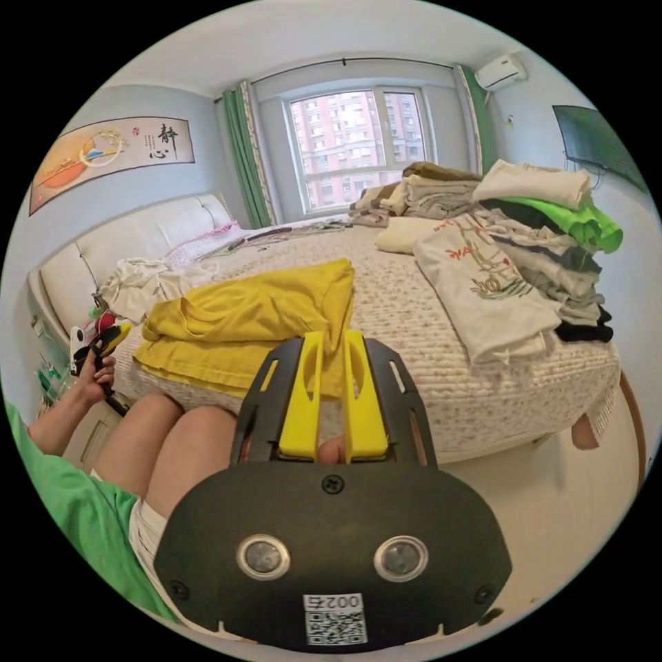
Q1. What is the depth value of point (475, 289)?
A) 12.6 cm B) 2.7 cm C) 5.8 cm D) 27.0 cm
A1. D

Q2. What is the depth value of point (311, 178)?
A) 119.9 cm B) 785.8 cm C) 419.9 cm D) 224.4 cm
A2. D

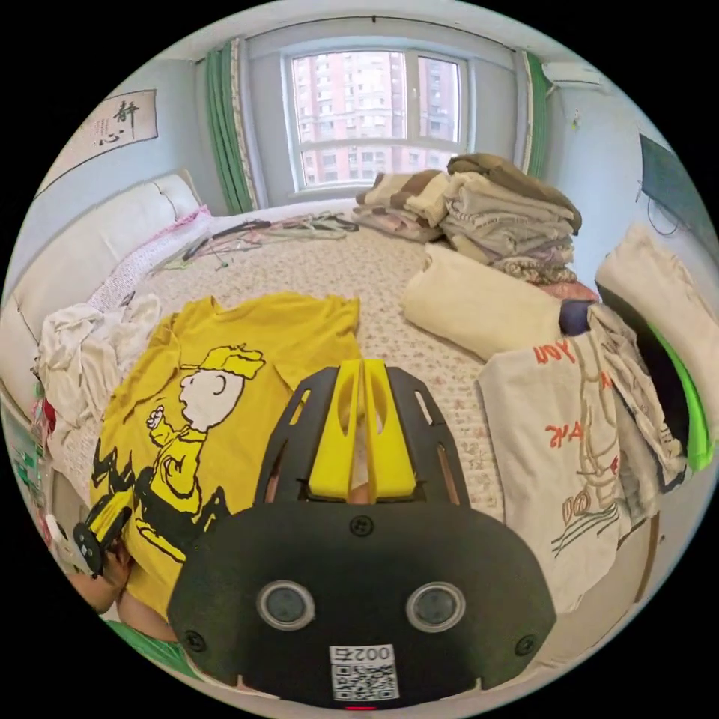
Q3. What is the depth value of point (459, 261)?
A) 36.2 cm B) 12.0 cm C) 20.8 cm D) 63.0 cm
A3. A

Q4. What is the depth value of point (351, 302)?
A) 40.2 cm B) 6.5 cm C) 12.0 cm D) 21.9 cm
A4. A

